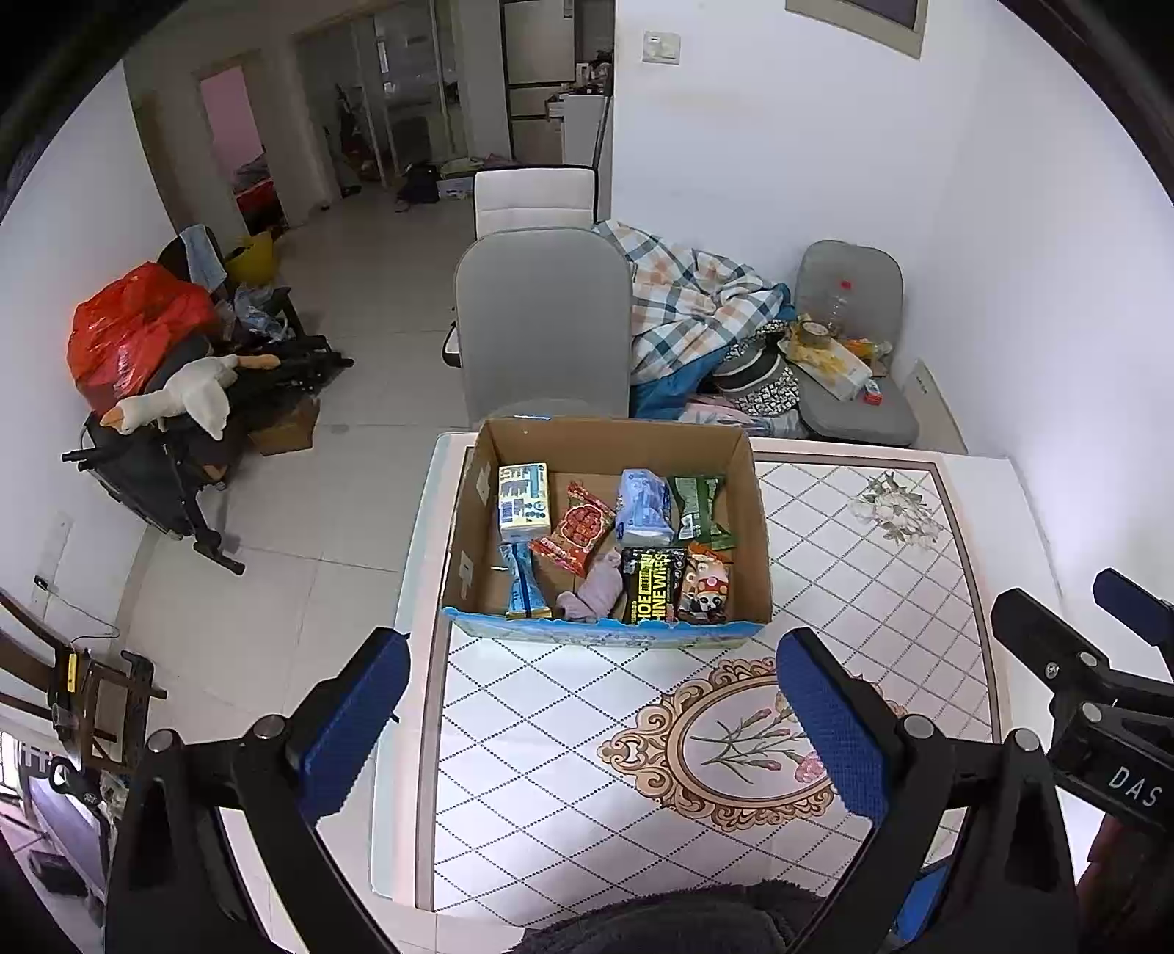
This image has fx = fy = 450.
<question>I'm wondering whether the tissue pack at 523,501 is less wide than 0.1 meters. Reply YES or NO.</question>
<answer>YES</answer>
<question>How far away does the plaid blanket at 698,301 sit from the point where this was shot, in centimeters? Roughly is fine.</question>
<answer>about 107 centimeters</answer>
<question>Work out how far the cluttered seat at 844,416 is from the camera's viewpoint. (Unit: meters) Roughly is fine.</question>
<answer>about 1.07 meters</answer>
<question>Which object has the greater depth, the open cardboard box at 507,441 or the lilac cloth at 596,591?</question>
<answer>the open cardboard box</answer>
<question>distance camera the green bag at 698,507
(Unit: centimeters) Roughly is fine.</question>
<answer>about 53 centimeters</answer>
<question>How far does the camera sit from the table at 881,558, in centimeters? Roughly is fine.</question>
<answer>about 55 centimeters</answer>
